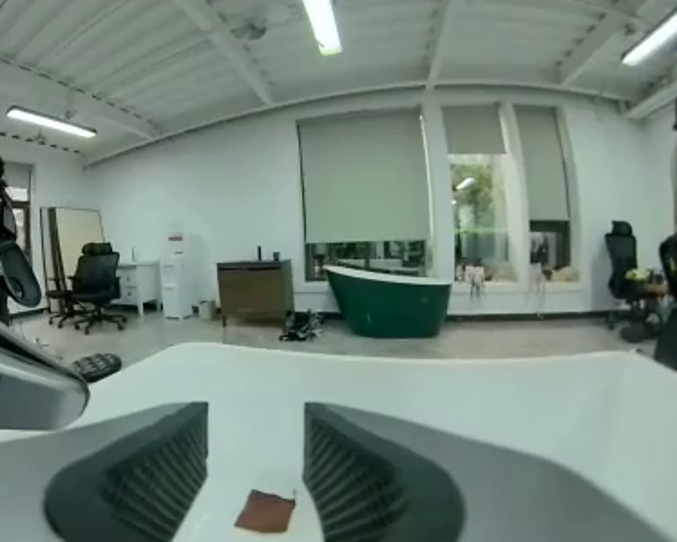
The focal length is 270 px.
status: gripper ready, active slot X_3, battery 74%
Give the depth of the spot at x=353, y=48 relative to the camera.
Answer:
2.34 m
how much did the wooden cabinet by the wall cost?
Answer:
i can't tell the cabinet's price from a photo.
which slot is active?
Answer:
X_3
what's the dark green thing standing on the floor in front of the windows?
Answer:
a bathtub
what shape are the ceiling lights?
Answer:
they're long, thin rectangles.
